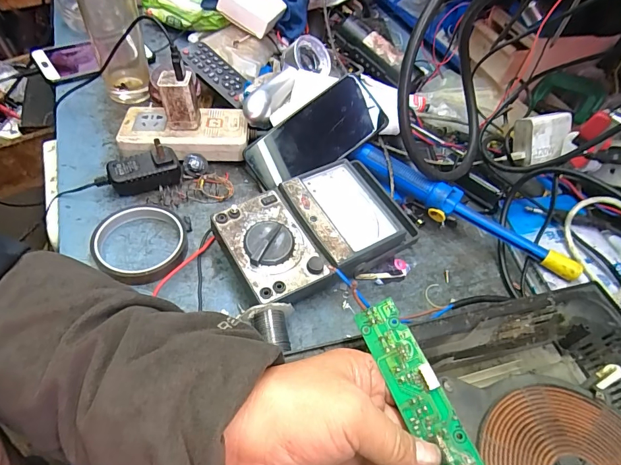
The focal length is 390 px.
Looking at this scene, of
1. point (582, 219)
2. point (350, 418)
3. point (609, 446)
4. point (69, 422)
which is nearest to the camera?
point (350, 418)

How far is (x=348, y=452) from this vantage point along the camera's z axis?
207mm

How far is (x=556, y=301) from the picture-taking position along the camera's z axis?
35.7 cm

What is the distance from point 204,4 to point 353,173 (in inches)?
17.47

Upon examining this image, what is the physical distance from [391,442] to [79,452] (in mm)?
179

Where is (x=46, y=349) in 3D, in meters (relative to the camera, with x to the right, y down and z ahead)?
(-0.163, 0.072, 0.240)

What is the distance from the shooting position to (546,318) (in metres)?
0.37

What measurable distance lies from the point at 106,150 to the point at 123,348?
1.100ft

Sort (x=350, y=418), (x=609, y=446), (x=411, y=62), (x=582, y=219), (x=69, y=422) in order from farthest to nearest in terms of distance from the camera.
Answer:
(x=582, y=219) → (x=411, y=62) → (x=609, y=446) → (x=69, y=422) → (x=350, y=418)

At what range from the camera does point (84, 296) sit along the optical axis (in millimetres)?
260

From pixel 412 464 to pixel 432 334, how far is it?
0.397 feet

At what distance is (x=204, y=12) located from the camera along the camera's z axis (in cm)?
62.2

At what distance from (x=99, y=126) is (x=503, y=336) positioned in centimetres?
52.4

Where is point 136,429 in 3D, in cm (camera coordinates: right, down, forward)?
(-9.1, 10.4, 20.5)

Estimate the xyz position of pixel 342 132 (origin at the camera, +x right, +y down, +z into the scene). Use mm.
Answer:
(37, -117, 455)

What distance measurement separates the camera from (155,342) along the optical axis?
0.750ft

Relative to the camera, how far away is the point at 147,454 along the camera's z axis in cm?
20.2

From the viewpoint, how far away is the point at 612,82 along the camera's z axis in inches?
21.62

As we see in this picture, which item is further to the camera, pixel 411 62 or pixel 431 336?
pixel 411 62

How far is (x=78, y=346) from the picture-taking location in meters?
0.23

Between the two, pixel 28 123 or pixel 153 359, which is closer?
pixel 153 359

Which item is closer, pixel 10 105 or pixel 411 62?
pixel 411 62

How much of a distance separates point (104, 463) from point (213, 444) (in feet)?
0.24
